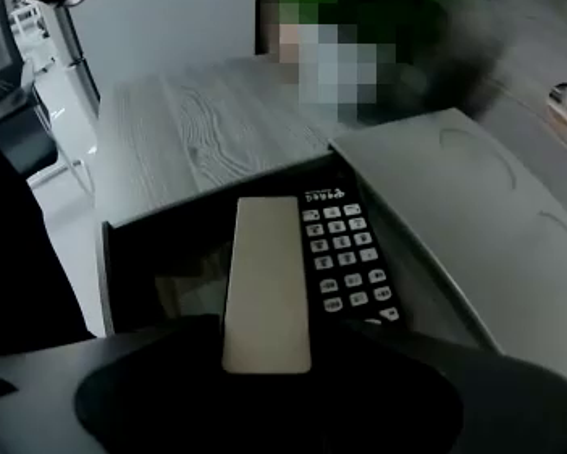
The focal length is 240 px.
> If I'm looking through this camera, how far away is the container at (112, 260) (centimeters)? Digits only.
11.8
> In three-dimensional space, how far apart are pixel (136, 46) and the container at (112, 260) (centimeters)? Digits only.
67.3
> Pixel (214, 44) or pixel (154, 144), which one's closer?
pixel (154, 144)
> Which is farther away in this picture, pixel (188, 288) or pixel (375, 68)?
pixel (375, 68)
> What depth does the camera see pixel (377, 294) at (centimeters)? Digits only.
13.6
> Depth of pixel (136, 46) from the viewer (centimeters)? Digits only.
47.2
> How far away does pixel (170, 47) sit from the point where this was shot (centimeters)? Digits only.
52.3
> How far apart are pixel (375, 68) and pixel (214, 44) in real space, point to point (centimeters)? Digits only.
59.1
